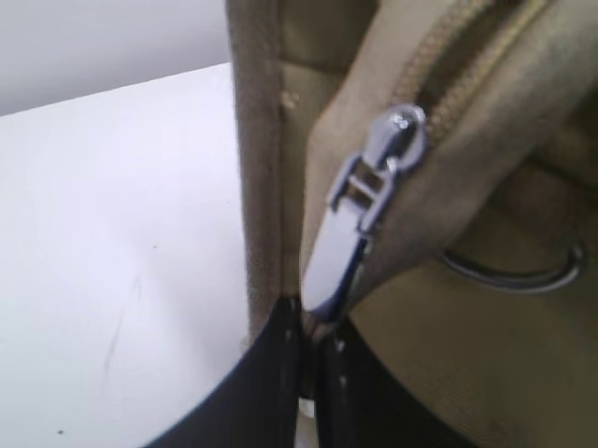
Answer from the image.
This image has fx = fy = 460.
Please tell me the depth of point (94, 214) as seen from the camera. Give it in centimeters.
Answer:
Depth: 28 cm.
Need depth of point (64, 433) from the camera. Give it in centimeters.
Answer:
19 cm.
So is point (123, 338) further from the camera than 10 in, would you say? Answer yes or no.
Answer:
no
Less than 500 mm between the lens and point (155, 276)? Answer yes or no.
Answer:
yes
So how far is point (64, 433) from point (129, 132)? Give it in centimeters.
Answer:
I get 21 cm.
